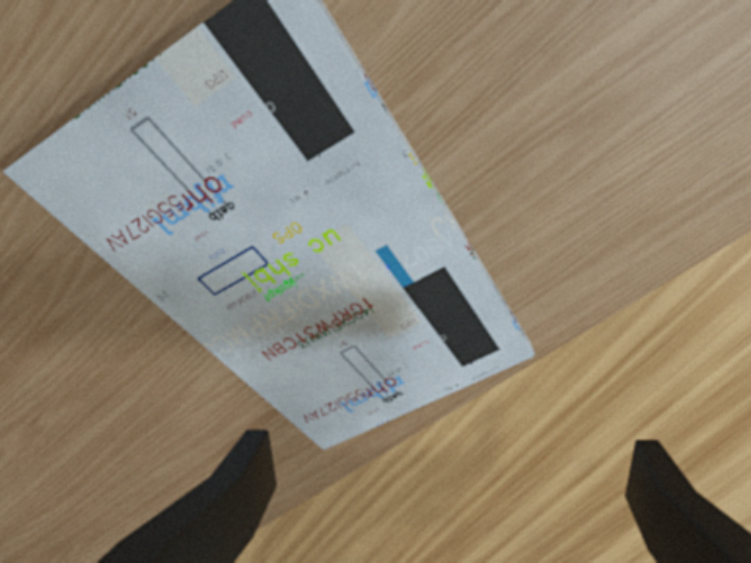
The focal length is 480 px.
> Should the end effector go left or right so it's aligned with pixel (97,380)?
Left, no doubt.
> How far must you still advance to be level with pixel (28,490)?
That'd be 9.5 centimetres.
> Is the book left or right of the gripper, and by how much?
Just about 6.4 centimetres left.
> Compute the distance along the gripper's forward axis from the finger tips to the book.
It's 6.9 centimetres.
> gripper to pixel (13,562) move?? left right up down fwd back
28.1 centimetres left, 18.7 centimetres down and 10.6 centimetres forward in the gripper frame.
